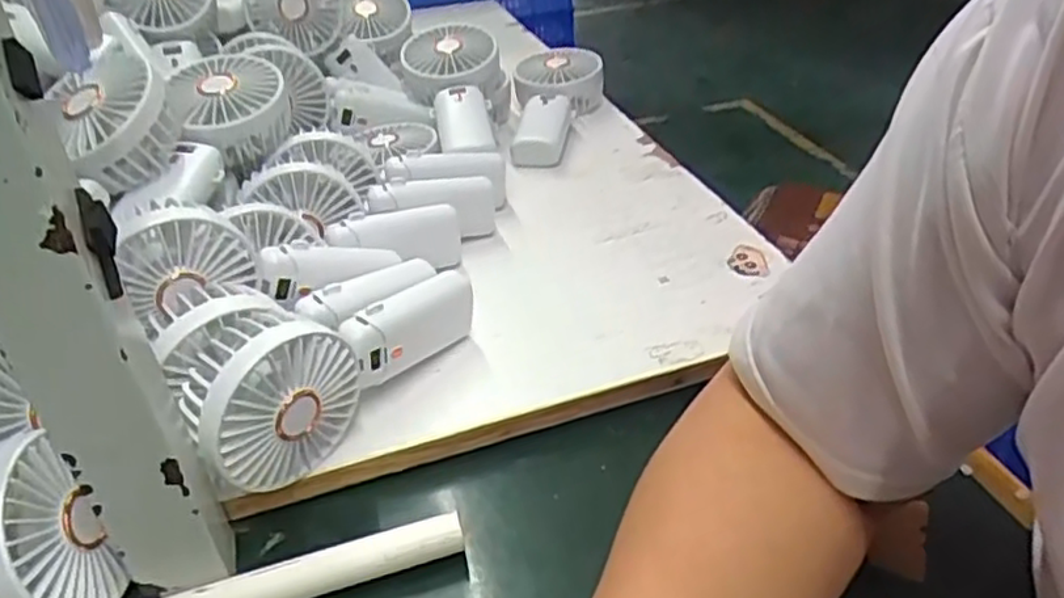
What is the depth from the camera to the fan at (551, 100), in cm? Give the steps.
Edge pixels: (554, 48), (554, 167)
True size across the line of sight: about 11.2 cm
Size in pixels = 167 - 48 = 119 px
Focal length: about 800 px
Distance = focal length * true size / size in pixels = 800 * 11.2 / 119 = 75.3 cm
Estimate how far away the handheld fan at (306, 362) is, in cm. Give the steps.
Edge pixels: (194, 438), (472, 297)
True size across the line of sight: about 17.2 cm
Size in pixels = sqrt((472 - 194)^2 + (438 - 297)^2) = 312 px
Distance = focal length * true size / size in pixels = 800 * 17.2 / 312 = 44.1 cm
